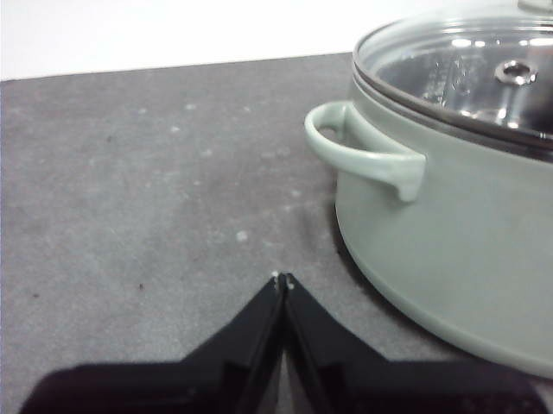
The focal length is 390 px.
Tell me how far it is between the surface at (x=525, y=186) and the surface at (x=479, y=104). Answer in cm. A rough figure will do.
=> 20 centimetres
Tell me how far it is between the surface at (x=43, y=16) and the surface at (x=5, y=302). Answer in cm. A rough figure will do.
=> 55 centimetres
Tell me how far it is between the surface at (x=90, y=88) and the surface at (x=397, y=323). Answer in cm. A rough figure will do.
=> 59 centimetres
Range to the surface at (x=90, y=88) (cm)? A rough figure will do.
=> 62 centimetres
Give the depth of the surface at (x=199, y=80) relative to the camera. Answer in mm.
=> 640 millimetres
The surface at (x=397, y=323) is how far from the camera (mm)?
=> 249 millimetres
